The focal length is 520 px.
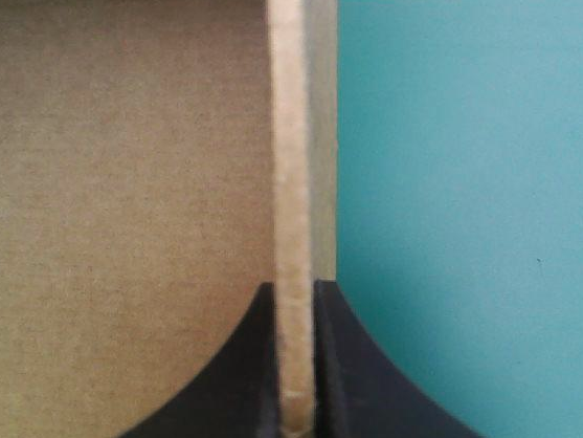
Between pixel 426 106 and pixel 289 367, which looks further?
pixel 426 106

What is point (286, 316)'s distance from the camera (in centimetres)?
8.5

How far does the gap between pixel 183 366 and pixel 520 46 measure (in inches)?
13.53

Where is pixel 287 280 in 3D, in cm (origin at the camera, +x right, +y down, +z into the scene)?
(-0.1, 1.0, 8.4)

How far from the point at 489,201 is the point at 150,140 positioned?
0.864 ft

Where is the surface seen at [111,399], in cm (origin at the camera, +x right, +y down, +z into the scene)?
(-6.5, 6.5, 19.5)

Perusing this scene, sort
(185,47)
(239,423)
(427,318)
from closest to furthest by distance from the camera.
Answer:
(239,423) → (185,47) → (427,318)

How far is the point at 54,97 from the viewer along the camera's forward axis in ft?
0.602

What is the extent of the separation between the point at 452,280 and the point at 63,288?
0.254 metres

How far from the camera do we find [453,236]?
36.5 centimetres

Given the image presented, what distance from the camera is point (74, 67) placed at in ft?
0.595

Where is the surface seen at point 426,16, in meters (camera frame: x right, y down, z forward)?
(0.111, -0.167, 0.418)

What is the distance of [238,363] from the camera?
86 millimetres

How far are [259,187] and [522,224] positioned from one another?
24.3 cm

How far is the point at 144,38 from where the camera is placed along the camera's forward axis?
0.177 m

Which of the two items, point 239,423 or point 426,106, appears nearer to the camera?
point 239,423

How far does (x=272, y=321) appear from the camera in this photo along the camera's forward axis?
99mm

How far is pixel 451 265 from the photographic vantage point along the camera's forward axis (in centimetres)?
36.0

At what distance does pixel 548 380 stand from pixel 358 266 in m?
0.137

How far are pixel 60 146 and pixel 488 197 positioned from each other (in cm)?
28.5

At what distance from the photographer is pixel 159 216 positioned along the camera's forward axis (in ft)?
0.604

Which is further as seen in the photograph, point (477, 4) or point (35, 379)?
point (477, 4)

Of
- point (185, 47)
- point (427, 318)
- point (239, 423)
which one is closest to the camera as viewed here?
point (239, 423)
